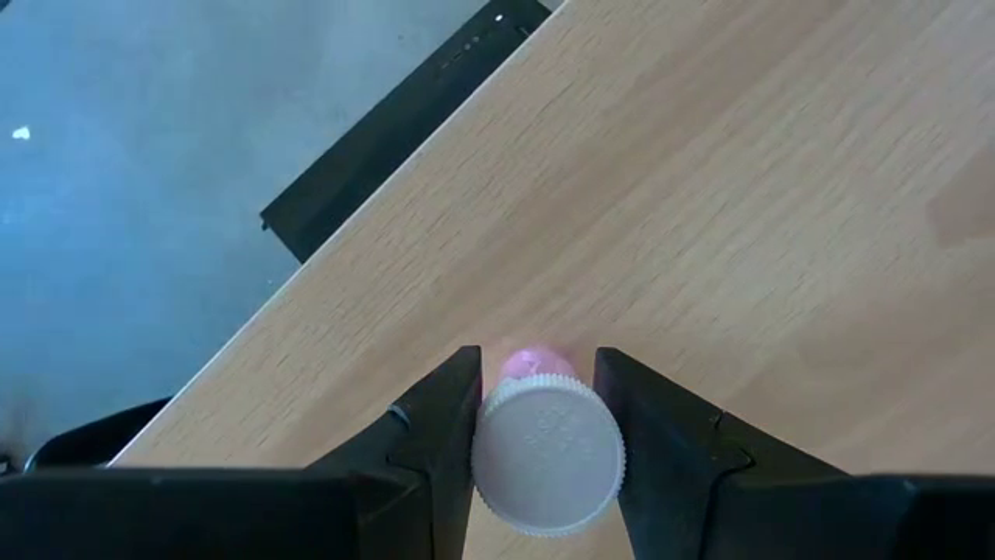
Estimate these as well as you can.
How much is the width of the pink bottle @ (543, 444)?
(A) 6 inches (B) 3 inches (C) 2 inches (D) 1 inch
(D)
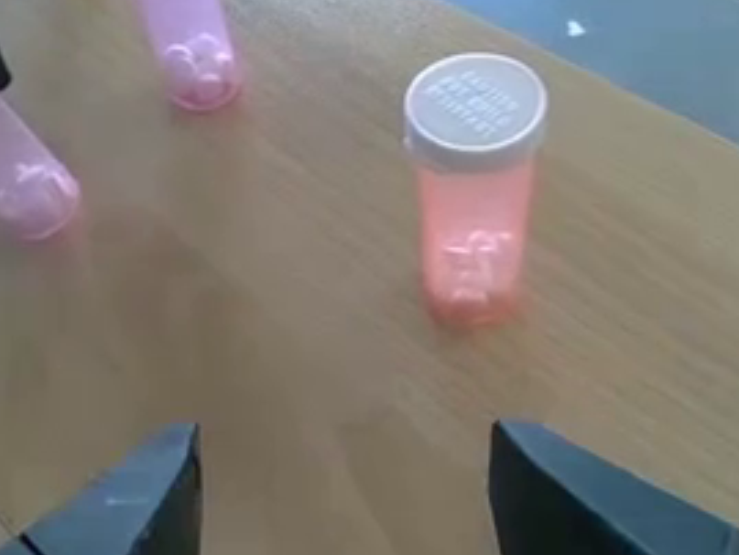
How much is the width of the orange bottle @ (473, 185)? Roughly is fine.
1 inch
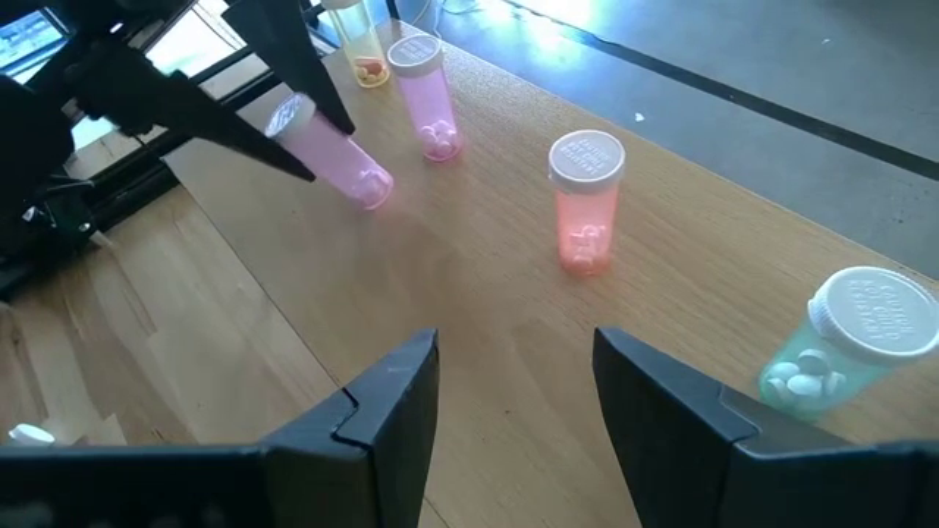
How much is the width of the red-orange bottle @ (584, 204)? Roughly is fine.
1 inch
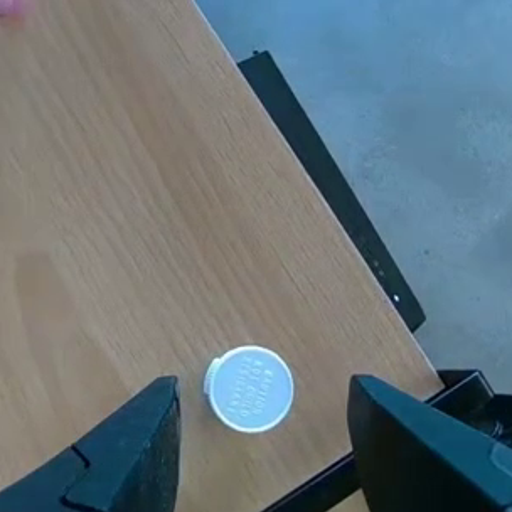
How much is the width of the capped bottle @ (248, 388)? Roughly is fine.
1 inch
